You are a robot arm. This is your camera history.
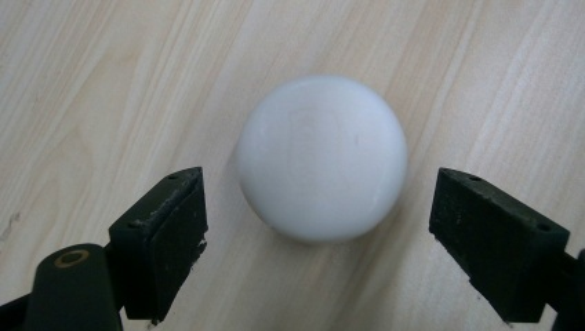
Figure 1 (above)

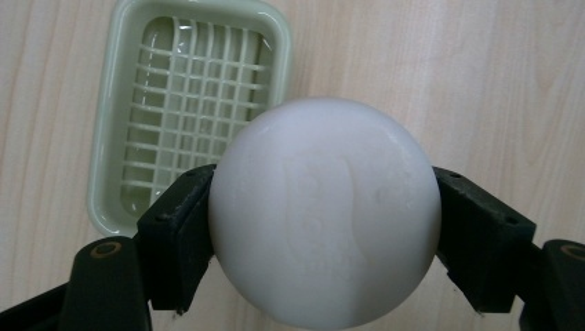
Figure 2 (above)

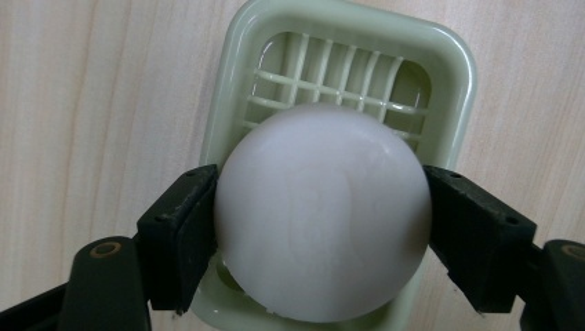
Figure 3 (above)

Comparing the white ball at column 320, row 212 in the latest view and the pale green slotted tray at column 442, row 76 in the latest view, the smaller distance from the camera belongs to the white ball.
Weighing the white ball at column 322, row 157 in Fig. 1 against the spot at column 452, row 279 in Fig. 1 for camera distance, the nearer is the white ball at column 322, row 157 in Fig. 1.
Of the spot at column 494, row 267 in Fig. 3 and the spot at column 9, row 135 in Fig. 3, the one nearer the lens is the spot at column 494, row 267 in Fig. 3.
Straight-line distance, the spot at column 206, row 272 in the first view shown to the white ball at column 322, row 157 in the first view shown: 8.5 centimeters.
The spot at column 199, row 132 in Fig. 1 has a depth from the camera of 15.3 centimeters.
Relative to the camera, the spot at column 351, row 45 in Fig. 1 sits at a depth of 14.5 centimeters.
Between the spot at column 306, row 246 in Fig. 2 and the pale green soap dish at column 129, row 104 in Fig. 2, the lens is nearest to the spot at column 306, row 246 in Fig. 2.
